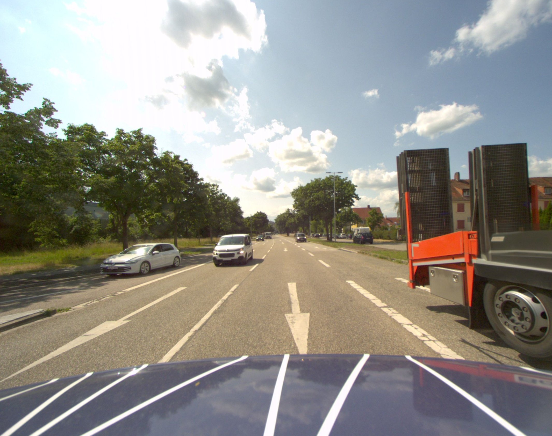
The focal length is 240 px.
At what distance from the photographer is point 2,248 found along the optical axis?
2564cm

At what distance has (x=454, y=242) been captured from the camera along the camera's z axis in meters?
4.48

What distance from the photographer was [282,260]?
15.4m

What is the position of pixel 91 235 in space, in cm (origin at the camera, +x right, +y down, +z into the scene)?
(-2908, 289, 3879)

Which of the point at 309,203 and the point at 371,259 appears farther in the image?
the point at 309,203

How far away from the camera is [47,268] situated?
14159mm

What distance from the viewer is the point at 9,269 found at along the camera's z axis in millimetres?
13892

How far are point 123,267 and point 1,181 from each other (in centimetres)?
990

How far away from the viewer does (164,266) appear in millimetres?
12282

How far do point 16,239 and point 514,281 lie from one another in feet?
124

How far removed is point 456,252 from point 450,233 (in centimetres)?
165

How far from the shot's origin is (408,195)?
451 centimetres

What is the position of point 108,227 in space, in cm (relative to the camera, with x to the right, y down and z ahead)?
(-3071, 198, 4512)

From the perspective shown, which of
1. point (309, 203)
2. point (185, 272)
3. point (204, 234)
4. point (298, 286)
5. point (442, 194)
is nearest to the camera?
point (442, 194)

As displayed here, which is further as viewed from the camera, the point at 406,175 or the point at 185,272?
the point at 185,272

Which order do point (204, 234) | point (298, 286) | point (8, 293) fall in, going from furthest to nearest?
point (204, 234)
point (8, 293)
point (298, 286)

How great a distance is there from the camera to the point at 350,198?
33.4 meters

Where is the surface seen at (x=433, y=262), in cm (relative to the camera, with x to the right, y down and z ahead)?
(255, 71, 362)

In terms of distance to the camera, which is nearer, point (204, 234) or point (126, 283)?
point (126, 283)

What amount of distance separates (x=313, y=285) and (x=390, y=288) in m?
2.30

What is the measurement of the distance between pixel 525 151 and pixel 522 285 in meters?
3.82

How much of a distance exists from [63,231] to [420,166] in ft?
139

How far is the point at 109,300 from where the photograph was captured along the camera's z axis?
6.80 meters
